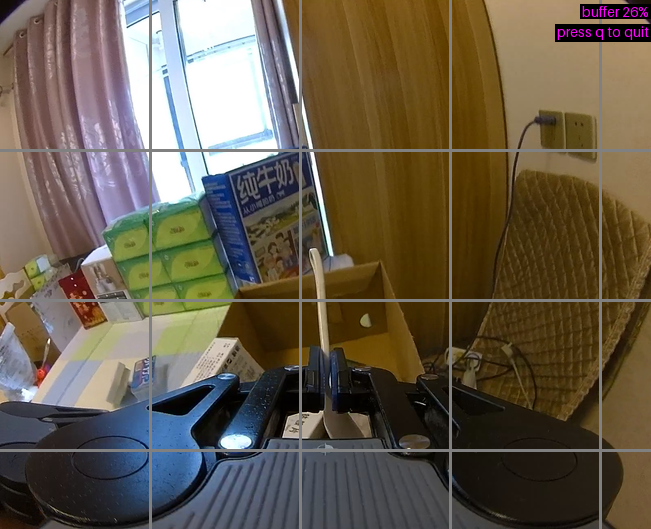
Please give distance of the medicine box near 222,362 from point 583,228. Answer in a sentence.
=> The vector from the medicine box near 222,362 to point 583,228 has a length of 23.2 inches.
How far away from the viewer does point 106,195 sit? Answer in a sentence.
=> In camera coordinates, point 106,195 has a depth of 52.6 inches.
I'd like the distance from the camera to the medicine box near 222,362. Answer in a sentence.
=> The z-distance from the camera to the medicine box near 222,362 is 7.4 inches.
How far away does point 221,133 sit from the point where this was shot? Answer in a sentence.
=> From the viewpoint of this photo, point 221,133 is 65.4 inches away.
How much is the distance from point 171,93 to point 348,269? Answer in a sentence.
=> From point 171,93 to point 348,269 it is 64.6 inches.
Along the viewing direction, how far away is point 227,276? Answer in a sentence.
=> From where the picture was taken, point 227,276 is about 24.2 inches away.
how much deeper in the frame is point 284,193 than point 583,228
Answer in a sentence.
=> Point 284,193 is farther from the camera than point 583,228 by 8.2 inches.
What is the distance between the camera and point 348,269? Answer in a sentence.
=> The camera's distance to point 348,269 comes out to 16.3 inches.
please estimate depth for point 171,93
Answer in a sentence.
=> In this image, the depth of point 171,93 is roughly 51.8 inches.
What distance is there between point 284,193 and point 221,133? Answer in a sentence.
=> Point 284,193 and point 221,133 are 55.3 inches apart.
